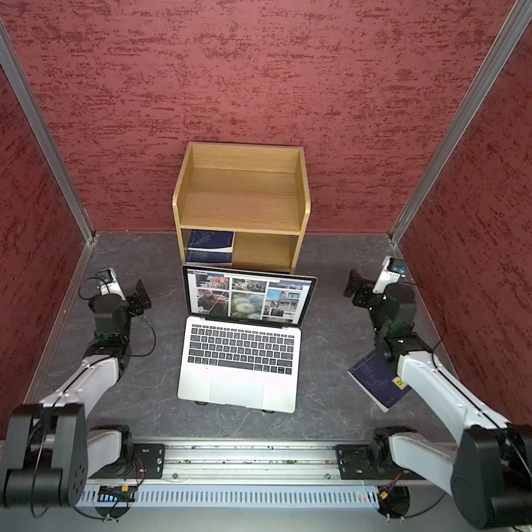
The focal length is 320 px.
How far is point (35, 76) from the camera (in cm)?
83.9
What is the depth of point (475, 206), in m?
0.880
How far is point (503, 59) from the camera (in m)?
0.780
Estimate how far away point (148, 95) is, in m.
0.867
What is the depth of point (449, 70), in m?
0.825
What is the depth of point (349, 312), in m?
1.024
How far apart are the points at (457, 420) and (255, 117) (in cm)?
82.0
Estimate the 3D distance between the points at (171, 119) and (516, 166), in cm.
87.8
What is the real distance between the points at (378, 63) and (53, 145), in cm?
93.4
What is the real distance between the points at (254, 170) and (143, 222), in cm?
50.7
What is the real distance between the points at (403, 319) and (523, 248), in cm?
37.7
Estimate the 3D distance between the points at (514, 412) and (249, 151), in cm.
92.0
